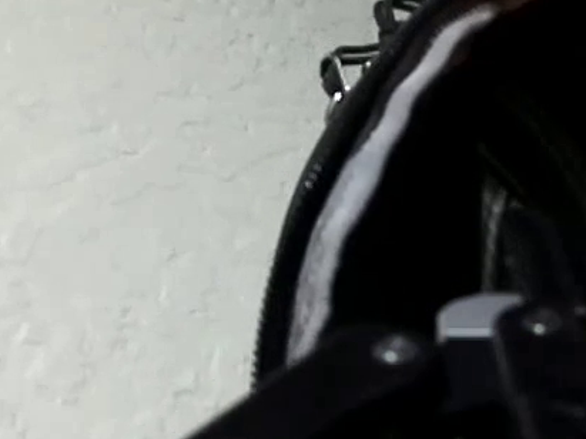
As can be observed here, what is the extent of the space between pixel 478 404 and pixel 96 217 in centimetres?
17.3

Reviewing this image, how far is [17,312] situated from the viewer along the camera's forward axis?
0.245 metres

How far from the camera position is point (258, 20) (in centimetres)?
38.6

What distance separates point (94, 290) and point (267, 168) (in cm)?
8.5

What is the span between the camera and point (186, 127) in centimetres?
32.2

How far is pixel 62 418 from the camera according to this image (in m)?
0.232

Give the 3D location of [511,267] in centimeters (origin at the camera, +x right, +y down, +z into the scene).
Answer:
(3.3, 0.7, 15.7)

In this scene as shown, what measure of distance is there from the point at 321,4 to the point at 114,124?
143 mm

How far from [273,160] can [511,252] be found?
181 mm

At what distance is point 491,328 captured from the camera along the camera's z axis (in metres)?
0.132

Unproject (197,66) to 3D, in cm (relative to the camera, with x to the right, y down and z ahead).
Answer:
(-3.1, -5.0, 34.7)

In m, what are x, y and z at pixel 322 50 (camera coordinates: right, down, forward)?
(0.012, -0.064, 0.395)

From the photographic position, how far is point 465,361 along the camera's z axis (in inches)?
4.99

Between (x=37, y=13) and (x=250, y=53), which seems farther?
(x=250, y=53)

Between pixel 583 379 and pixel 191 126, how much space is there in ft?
0.749

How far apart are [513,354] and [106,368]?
0.146 meters

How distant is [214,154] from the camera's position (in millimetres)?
320

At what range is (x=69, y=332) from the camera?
0.814 feet

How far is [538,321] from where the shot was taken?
0.125 metres
